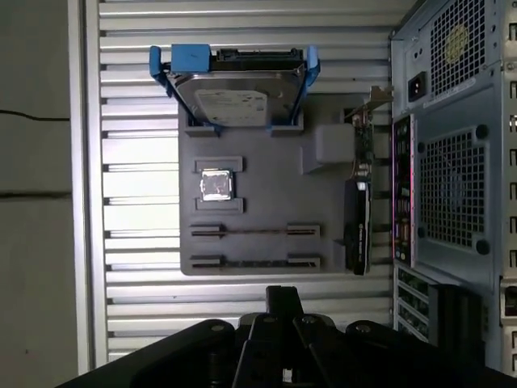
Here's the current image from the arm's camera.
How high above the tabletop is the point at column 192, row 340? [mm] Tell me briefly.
Its height is 279 mm.
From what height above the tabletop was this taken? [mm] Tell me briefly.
It's 377 mm up.
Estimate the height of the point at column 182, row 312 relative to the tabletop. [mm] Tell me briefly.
Its height is 0 mm.
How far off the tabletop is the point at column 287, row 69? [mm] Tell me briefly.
Its height is 154 mm.
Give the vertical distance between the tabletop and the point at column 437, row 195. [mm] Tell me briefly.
It's 93 mm up.
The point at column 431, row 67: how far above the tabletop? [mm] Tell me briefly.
It's 66 mm up.
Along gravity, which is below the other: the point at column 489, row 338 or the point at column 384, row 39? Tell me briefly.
It's the point at column 384, row 39.
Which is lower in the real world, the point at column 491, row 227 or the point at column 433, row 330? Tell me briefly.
It's the point at column 433, row 330.
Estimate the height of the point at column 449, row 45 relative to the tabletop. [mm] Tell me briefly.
It's 95 mm up.
